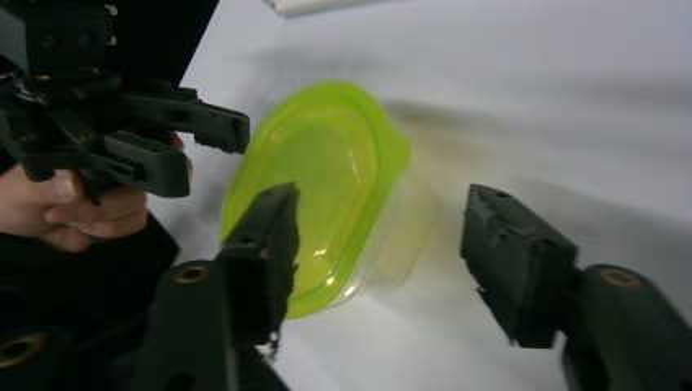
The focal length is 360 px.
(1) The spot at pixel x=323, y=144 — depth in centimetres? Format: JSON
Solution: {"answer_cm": 15.7}
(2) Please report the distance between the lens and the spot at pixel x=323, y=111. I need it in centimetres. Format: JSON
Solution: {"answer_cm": 16.0}
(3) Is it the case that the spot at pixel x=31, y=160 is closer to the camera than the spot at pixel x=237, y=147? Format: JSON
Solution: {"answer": true}
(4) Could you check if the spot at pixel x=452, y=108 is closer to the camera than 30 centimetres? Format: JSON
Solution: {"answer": true}
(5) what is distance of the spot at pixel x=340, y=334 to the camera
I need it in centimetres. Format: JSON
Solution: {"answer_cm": 18.9}
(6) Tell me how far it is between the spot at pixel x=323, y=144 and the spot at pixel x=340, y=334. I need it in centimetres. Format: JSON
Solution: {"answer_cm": 10.3}
